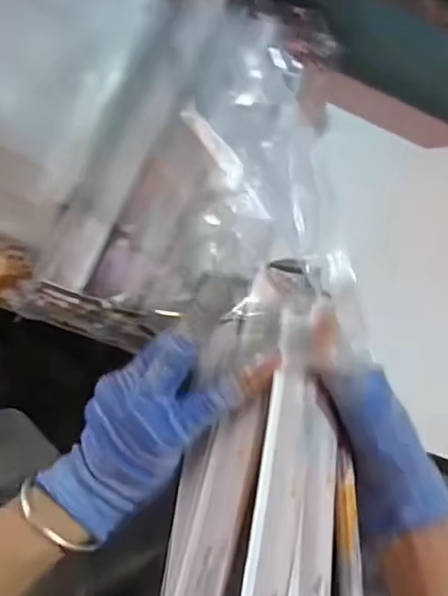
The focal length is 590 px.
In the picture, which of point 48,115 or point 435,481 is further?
point 48,115

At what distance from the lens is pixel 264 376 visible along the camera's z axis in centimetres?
31.3

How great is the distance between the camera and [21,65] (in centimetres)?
46.9

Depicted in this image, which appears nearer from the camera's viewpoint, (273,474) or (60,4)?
(273,474)

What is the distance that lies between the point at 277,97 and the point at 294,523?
13.69 inches

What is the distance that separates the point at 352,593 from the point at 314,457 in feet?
0.25

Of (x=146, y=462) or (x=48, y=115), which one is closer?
(x=146, y=462)

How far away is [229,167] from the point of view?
1.495 feet

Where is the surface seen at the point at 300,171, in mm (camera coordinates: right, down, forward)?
(65, -103, 507)

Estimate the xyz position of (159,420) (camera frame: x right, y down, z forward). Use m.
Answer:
(-0.034, 0.067, 0.317)

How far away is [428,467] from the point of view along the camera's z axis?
32.6 centimetres

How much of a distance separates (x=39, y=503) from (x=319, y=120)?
38.6 centimetres

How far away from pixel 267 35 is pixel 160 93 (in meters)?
0.10

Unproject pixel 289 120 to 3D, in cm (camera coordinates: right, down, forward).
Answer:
(5.6, -14.5, 51.1)

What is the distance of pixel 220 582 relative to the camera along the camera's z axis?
28.7 cm

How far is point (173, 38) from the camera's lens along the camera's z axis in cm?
49.1

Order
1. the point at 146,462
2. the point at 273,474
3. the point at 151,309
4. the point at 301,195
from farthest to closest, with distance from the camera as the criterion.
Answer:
the point at 301,195, the point at 151,309, the point at 146,462, the point at 273,474

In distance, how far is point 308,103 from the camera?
52.9cm

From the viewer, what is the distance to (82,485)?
0.34m

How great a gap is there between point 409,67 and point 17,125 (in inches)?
13.07

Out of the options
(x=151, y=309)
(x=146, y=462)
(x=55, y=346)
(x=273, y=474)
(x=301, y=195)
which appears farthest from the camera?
(x=55, y=346)

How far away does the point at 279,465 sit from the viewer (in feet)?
0.99

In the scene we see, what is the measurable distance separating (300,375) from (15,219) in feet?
0.93
